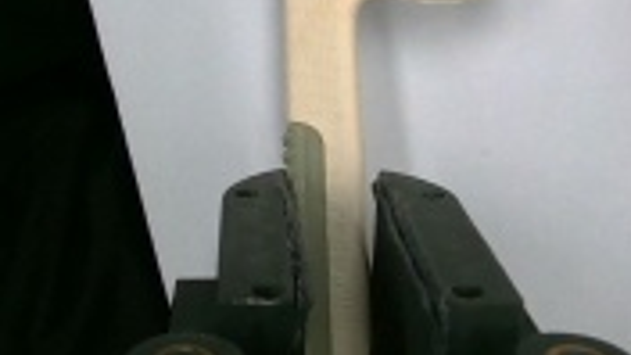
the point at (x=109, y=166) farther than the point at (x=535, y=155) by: 10.9 cm.
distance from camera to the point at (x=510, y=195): 10.0 cm.
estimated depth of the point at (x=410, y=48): 10.3 cm.
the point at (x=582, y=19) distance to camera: 10.3 cm.
